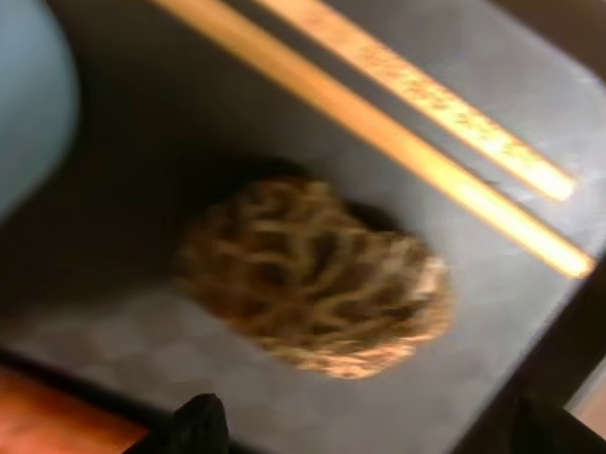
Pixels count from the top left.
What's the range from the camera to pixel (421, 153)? From the viewpoint of this photo, pixel (421, 153) is 0.118 m away.
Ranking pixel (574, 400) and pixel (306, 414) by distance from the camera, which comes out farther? Depth comparison of pixel (574, 400) and pixel (306, 414): the farther is pixel (306, 414).
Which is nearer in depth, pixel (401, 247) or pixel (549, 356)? Between pixel (401, 247) and pixel (549, 356), the lens is nearest to pixel (401, 247).
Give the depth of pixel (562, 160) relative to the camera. Along the camera's viewing axis, pixel (562, 160) is 0.120 m out.
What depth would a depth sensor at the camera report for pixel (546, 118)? The camera is separated from pixel (546, 118) by 0.117 m.
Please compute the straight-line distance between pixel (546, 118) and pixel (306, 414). The Euclidean distance from pixel (546, 118) to pixel (306, 414) measures 0.104 m.
